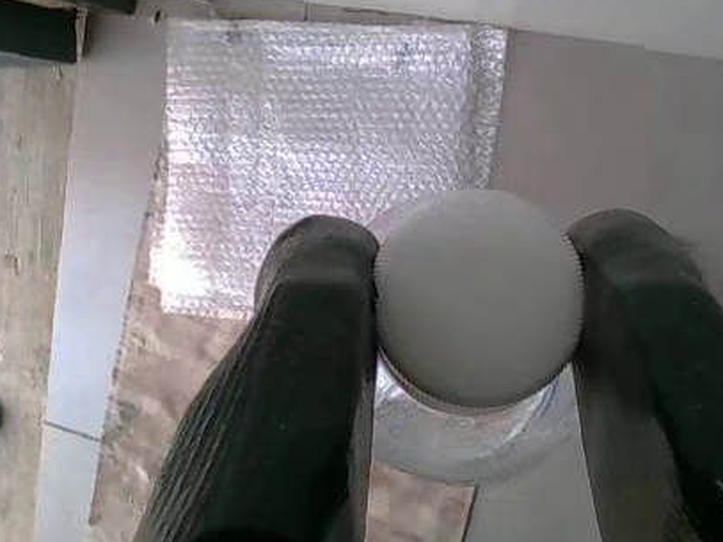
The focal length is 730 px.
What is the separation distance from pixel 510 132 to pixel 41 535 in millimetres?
707

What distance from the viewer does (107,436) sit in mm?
827

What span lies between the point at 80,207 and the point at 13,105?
175mm

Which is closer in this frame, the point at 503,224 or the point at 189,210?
the point at 503,224

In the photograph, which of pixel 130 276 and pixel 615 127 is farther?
pixel 130 276

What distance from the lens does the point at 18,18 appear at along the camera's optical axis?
66.8 centimetres

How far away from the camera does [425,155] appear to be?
64.2cm

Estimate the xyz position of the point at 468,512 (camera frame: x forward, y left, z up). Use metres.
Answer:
(0.705, -0.104, -0.231)

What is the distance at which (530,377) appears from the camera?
3.28 inches

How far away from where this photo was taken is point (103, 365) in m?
0.813

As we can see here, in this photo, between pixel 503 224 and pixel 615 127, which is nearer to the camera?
pixel 503 224

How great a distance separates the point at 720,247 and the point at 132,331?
586 mm

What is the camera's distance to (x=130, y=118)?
2.426 feet

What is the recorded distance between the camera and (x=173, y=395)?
2.584 feet

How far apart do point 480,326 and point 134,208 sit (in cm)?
72.2

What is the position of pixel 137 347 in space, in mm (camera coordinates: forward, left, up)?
(791, 234, -79)

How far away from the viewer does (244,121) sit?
0.691 meters

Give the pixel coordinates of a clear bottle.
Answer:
(460, 432)
